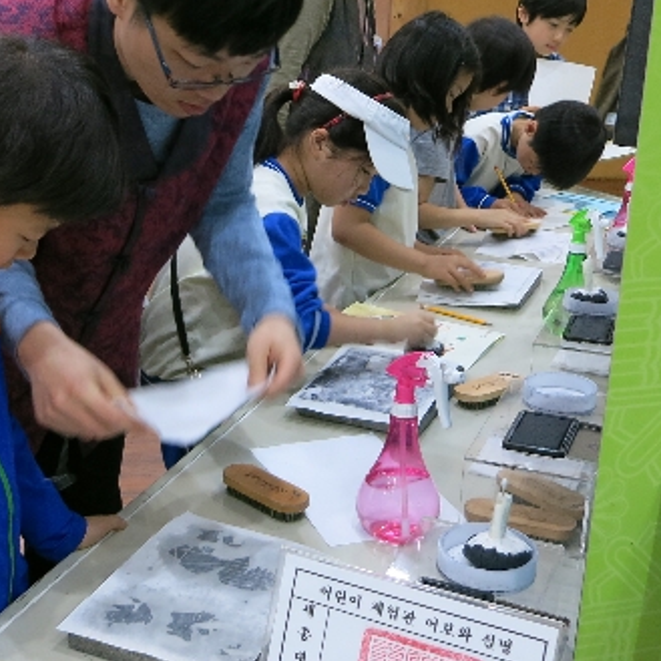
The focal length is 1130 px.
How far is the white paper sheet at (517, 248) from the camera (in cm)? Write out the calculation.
Edges: (481, 242), (569, 250)
True size parallel to the image plane ≈ 20.4 cm
Size in pixels = sqrt((569 - 481)^2 + (250 - 242)^2) = 88 px
Distance = focal length * true size / size in pixels = 1130 * 20.4 / 88 = 262.0 cm
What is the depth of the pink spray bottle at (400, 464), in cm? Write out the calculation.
Edges: (398, 357), (397, 546)
True size parallel to the image plane ≈ 20.9 cm
Size in pixels = sqrt((398 - 397)^2 + (546 - 357)^2) = 189 px
Distance = focal length * true size / size in pixels = 1130 * 20.9 / 189 = 125.0 cm
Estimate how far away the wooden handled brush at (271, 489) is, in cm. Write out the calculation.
Edges: (223, 470), (304, 512)
True size parallel to the image plane ≈ 10.6 cm
Size in pixels = sqrt((304 - 223)^2 + (512 - 470)^2) = 91 px
Distance = focal length * true size / size in pixels = 1130 * 10.6 / 91 = 131.6 cm
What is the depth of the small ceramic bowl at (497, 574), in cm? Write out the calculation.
Edges: (437, 547), (537, 568)
True size parallel to the image plane ≈ 9.7 cm
Size in pixels = sqrt((537 - 437)^2 + (568 - 547)^2) = 102 px
Distance = focal length * true size / size in pixels = 1130 * 9.7 / 102 = 107.5 cm
